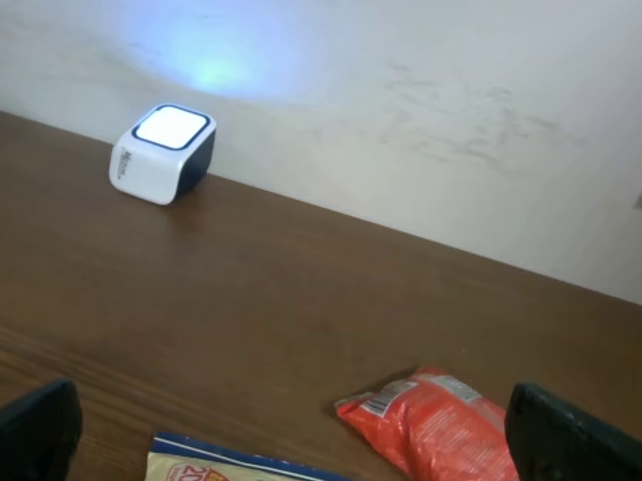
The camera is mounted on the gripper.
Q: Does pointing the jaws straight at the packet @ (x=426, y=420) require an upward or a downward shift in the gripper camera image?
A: down
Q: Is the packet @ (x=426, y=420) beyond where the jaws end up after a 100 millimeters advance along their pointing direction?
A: Yes.
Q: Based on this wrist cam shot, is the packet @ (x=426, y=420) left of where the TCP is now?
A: No.
